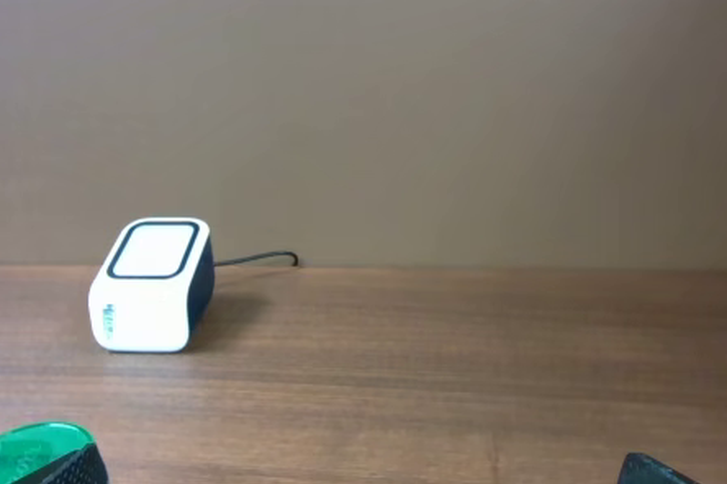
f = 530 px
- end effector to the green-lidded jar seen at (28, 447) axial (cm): 12.2
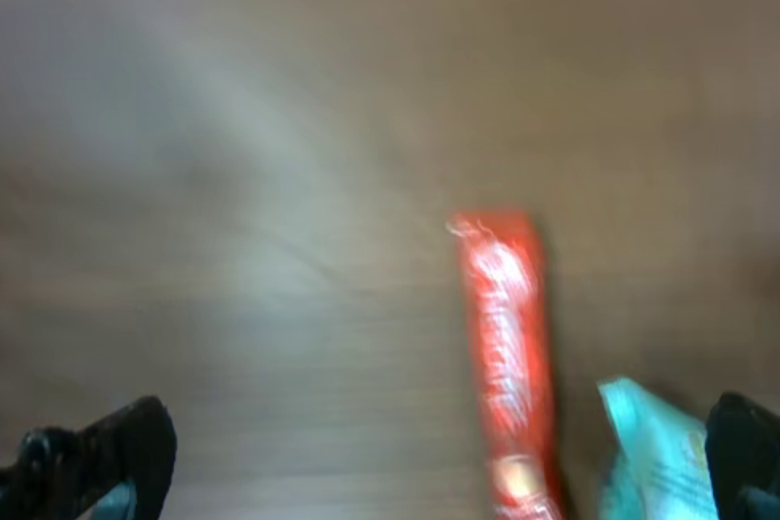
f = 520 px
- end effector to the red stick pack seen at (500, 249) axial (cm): 14.4
